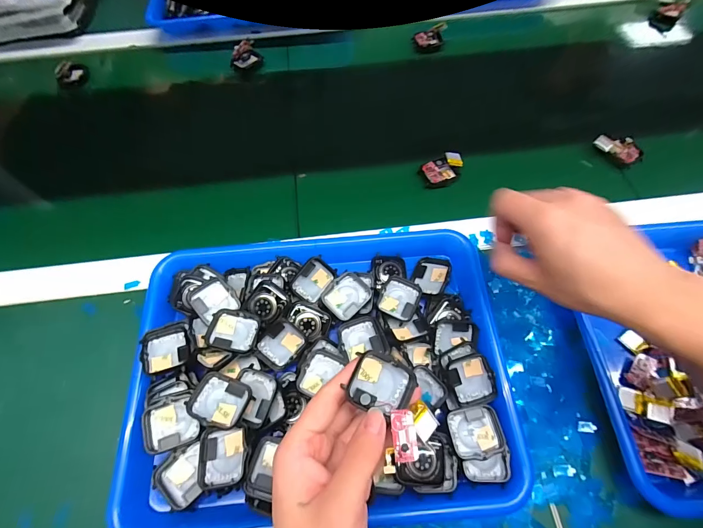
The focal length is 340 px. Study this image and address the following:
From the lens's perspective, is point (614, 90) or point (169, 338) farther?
point (614, 90)

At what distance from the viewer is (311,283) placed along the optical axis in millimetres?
345

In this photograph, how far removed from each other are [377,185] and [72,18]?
55.3 cm

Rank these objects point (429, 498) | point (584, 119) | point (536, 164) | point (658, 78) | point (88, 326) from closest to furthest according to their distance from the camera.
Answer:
point (429, 498)
point (88, 326)
point (536, 164)
point (658, 78)
point (584, 119)

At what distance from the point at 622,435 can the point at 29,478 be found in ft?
1.670

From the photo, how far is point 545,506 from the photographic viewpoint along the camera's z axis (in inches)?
11.11

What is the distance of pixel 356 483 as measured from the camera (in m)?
0.191

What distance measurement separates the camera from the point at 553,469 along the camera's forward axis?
294 millimetres

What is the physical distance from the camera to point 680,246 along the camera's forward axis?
380 mm

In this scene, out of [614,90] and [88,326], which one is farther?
[614,90]

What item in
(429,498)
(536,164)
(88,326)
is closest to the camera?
(429,498)

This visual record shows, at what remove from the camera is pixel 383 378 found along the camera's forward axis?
23.7cm

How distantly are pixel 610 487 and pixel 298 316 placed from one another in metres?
0.303

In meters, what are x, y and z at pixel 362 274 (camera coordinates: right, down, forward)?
(0.011, 0.011, 0.350)

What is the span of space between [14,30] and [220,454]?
0.704m

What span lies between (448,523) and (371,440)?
14.4 centimetres

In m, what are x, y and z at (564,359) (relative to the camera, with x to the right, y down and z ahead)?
(0.207, 0.093, 0.332)

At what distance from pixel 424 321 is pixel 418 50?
44.1 cm

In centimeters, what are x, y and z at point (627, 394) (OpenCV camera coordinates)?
(24.9, 11.8, 30.8)

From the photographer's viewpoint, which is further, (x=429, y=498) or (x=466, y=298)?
(x=466, y=298)

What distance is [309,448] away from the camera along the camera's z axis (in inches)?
8.19

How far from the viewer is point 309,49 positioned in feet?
1.800

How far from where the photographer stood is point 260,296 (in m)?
0.319
